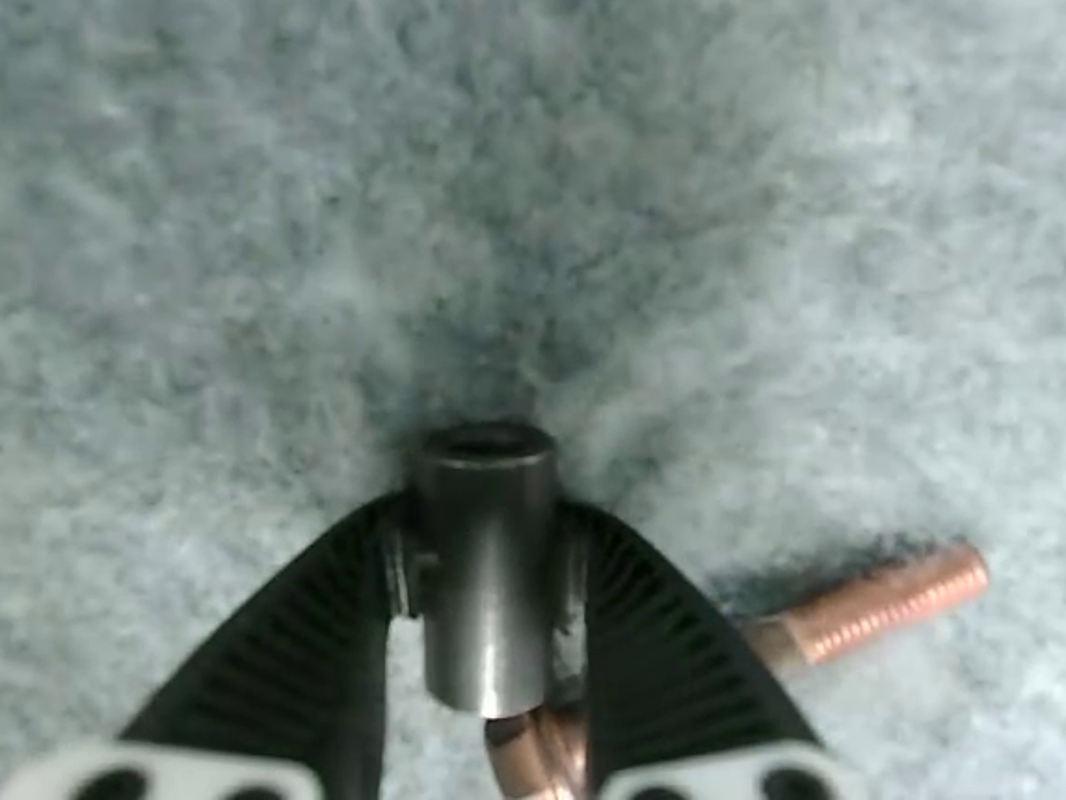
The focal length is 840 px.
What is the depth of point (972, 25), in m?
0.099
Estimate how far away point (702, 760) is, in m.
0.079
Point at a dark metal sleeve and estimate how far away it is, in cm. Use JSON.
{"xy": [486, 501], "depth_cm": 10.6}
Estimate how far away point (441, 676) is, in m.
0.112
